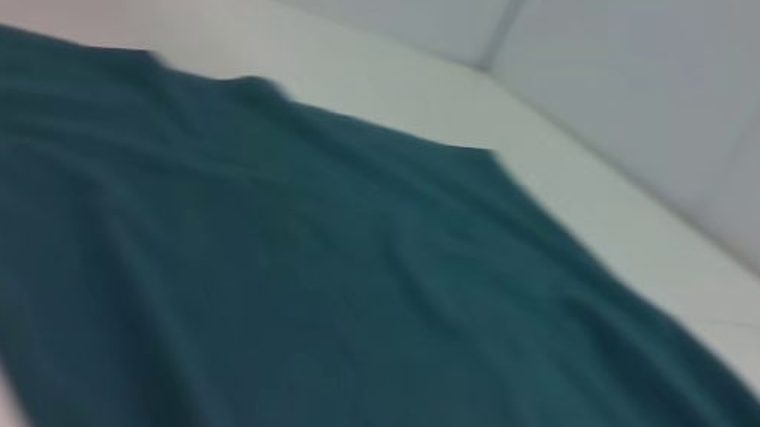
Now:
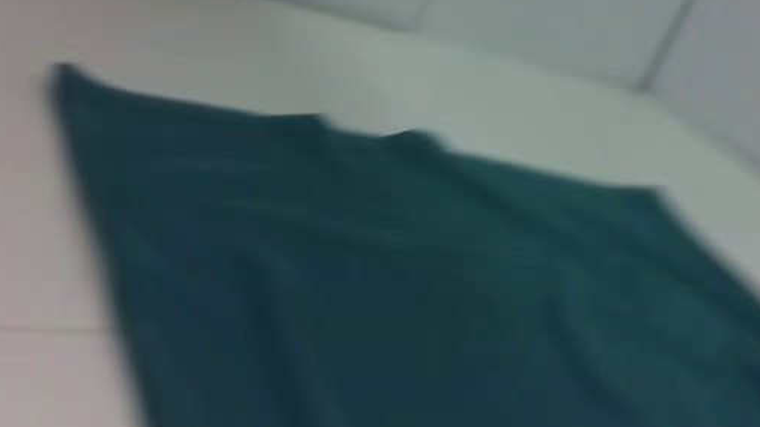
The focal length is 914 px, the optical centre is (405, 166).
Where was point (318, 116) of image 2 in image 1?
[150, 53]
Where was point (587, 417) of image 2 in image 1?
[416, 337]
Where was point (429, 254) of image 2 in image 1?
[264, 188]
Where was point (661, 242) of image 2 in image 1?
[494, 196]
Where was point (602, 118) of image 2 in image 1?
[444, 89]
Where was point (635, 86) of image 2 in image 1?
[475, 65]
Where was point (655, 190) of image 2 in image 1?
[491, 152]
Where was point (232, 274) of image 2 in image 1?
[47, 187]
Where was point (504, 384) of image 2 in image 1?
[335, 305]
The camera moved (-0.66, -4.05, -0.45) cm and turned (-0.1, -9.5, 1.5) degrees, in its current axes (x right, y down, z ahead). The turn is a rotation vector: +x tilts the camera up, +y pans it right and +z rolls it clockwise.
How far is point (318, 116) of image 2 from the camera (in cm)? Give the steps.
In image 1: (150, 53)
Lens distortion: small
Corrected for the turn = (150, 53) rotated by (0.1, 9.5, -1.5) degrees = (305, 60)
Disparity in y = 60 - 116 = -56 px
Pixels from centre = 60 - 166 = -106 px
Depth = (focal length * move down - pixels from centre * move ahead) / disparity = (914 * (-4.05) - (-106) * (-0.45)) / (-56) = (-3701.7 - 47.7) / (-56) = -3749.4 / (-56) = 67.0 cm
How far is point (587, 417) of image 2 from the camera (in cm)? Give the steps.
In image 1: (416, 337)
Lens distortion: small
Corrected for the turn = (416, 337) rotated by (0.1, 9.5, -1.5) degrees = (574, 336)
Disparity in y = 336 - 417 = -81 px
Pixels from centre = 336 - 166 = 170 px
Depth = (focal length * move down - pixels from centre * move ahead) / disparity = (914 * (-4.05) - 170 * (-0.45)) / (-81) = (-3701.7 - (-76.5)) / (-81) = -3625.2 / (-81) = 44.8 cm
